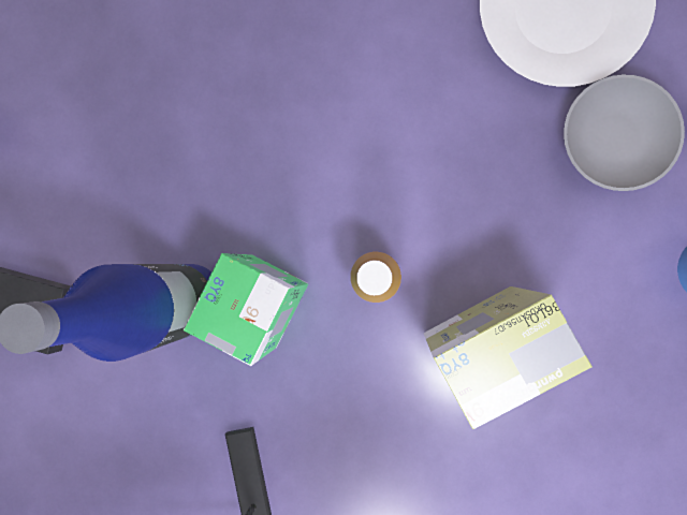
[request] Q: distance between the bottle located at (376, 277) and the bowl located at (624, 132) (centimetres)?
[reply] 30.8 centimeters.
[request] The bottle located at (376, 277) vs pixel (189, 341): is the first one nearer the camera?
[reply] Yes.
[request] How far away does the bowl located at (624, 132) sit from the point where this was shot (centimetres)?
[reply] 62.3 centimeters.
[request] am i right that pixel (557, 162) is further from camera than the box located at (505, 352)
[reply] Yes.
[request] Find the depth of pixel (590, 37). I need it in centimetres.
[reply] 62.7 centimeters.
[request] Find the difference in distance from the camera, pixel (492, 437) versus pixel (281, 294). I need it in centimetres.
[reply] 10.1 centimeters.
